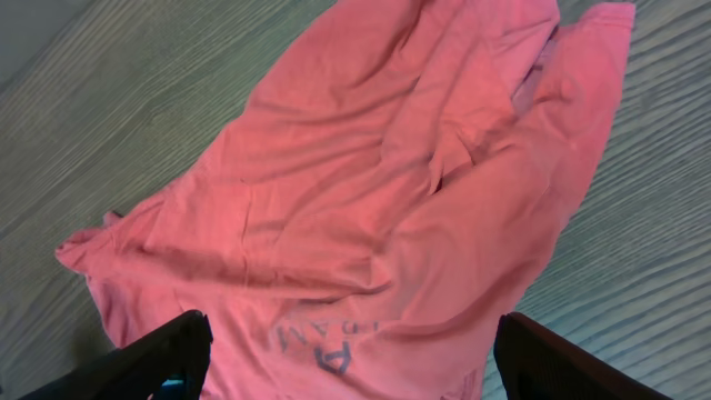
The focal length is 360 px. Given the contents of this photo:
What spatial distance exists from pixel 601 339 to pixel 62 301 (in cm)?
56.3

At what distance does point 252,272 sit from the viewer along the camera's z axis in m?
0.362

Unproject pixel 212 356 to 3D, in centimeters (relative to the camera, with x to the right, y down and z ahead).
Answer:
(-14.3, 16.2, 36.7)

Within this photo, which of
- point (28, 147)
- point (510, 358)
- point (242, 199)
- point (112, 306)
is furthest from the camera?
point (28, 147)

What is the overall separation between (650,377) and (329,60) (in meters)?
0.374

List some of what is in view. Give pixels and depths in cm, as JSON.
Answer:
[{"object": "shirt", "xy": [367, 200], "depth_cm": 33.4}]

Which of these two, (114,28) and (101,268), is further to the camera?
(114,28)

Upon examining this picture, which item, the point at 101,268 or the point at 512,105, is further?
the point at 101,268

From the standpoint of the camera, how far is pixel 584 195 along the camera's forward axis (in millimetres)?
280

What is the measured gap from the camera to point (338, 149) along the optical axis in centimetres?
34.1

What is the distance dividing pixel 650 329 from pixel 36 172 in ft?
2.160

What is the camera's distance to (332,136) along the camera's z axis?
0.343 metres

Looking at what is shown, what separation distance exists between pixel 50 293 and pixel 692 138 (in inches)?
26.13

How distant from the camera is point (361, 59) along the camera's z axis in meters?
0.335

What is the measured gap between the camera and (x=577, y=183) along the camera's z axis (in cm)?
27.9

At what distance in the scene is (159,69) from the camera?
0.398 metres

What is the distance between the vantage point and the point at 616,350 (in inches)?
11.02

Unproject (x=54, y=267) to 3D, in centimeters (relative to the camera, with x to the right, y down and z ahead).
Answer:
(-36.0, 8.3, 43.2)
